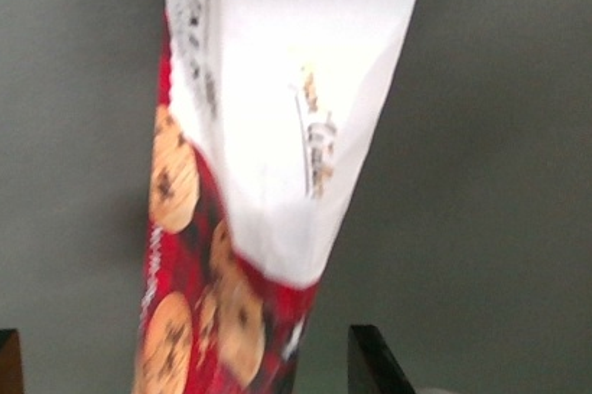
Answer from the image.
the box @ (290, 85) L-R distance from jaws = right 2.5 cm
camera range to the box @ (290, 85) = 11.1 cm
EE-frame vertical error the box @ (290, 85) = up 7.3 cm
